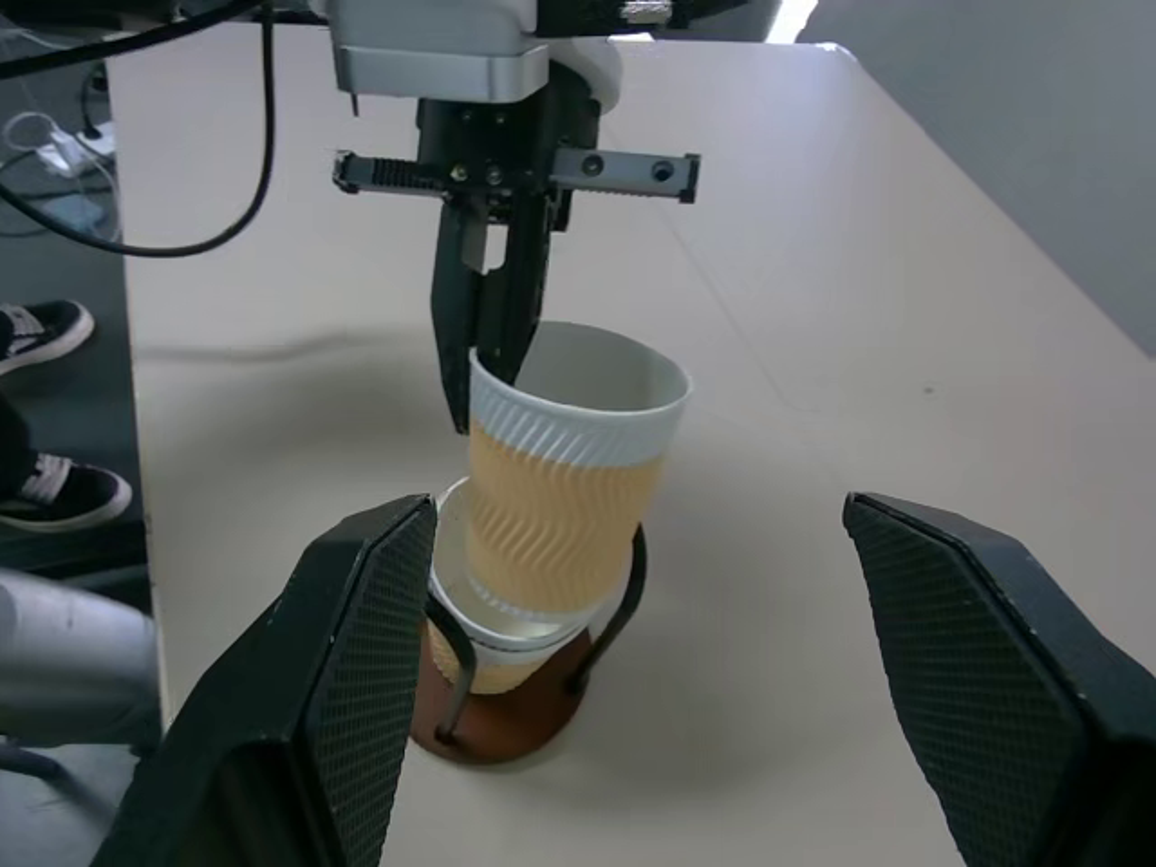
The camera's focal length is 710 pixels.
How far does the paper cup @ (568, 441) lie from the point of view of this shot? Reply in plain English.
From the viewpoint of this photo, the paper cup @ (568, 441) is 20.0 cm away.

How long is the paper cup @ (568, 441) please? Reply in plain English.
The estimated length of the paper cup @ (568, 441) is 10.2 cm.

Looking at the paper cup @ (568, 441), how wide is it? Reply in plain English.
A gripper closing on the paper cup @ (568, 441) needs an opening of about 6.0 cm.

